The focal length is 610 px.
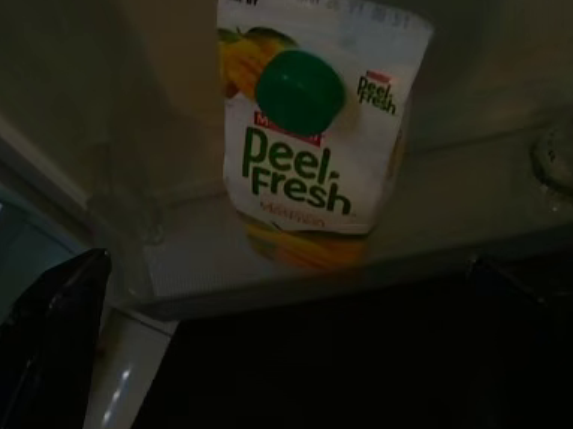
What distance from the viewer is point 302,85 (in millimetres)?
183

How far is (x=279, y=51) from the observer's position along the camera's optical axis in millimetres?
179

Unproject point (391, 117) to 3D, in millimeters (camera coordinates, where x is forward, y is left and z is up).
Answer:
(186, -31, 29)

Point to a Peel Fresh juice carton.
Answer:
(319, 117)

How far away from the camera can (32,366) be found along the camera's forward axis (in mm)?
73

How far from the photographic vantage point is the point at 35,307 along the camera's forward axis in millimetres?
81

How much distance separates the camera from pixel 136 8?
0.267 m

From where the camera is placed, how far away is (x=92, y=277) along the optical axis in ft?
0.320

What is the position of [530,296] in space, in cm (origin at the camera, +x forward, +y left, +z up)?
(9.1, -3.5, -1.2)

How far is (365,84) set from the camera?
0.595 feet

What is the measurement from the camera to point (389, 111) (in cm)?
18.5
